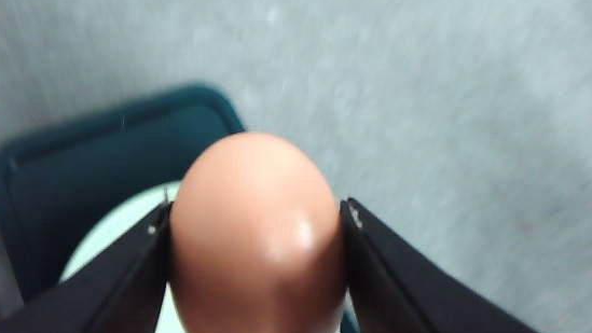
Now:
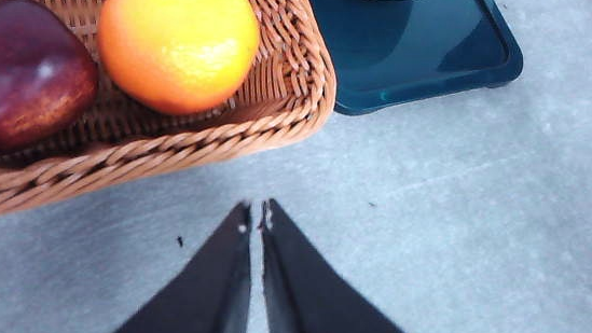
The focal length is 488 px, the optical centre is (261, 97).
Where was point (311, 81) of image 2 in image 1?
out of view
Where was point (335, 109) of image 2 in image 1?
out of view
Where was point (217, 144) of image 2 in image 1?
out of view
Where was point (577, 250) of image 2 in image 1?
out of view
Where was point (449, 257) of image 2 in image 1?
out of view
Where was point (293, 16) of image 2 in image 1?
out of view
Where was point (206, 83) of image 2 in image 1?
out of view
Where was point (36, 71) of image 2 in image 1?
out of view
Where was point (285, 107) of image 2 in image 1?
out of view
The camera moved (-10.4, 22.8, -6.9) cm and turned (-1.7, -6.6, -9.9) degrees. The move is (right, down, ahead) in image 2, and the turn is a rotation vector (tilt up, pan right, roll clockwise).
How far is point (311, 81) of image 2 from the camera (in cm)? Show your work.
In image 1: out of view, so can't triangulate
Depth ≈ 23.3 cm
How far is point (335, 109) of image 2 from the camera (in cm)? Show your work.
In image 1: out of view, so can't triangulate
Depth ≈ 30.0 cm
